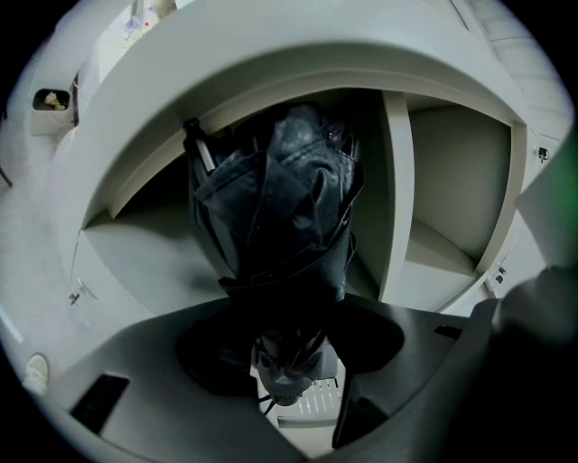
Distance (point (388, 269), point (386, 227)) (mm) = 51
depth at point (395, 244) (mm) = 112
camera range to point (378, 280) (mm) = 161
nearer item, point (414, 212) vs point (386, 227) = point (386, 227)
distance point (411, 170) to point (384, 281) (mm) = 132
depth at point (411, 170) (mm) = 78
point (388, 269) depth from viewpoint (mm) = 129
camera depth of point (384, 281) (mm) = 145
